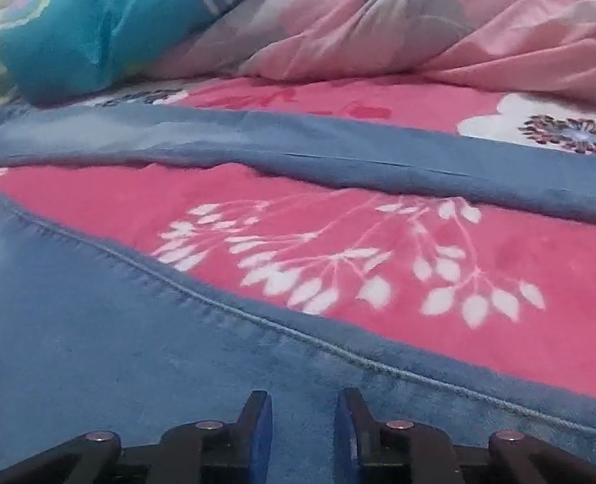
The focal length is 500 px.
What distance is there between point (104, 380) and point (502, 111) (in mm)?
482

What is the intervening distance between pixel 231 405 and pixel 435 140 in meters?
0.300

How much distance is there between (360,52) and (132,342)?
0.517 metres

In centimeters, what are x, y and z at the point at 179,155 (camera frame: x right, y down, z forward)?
(-9.5, -7.0, 39.8)

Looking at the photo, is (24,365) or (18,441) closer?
(18,441)

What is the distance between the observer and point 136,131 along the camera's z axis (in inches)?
19.47

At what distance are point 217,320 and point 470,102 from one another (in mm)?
445

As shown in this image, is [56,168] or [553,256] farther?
[56,168]

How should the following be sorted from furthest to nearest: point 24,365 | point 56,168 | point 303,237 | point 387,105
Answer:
point 387,105 > point 56,168 > point 303,237 > point 24,365

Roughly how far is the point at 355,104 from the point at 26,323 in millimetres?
433

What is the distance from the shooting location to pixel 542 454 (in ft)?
0.256

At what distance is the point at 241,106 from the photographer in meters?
0.601

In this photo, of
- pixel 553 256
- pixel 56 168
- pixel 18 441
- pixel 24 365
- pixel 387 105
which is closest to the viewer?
pixel 18 441

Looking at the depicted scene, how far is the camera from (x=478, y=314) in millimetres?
199

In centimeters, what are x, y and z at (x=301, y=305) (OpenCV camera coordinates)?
(0.1, 2.7, 21.3)

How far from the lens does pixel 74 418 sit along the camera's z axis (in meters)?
0.168

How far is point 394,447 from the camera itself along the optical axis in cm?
9.4

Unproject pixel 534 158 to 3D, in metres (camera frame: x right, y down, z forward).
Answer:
(0.177, -0.065, 0.348)

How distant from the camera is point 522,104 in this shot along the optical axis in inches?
20.25

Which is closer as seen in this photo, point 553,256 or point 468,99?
point 553,256

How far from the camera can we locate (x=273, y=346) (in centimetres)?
18.8

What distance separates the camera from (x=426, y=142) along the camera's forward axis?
1.289 ft

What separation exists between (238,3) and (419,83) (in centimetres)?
27.8
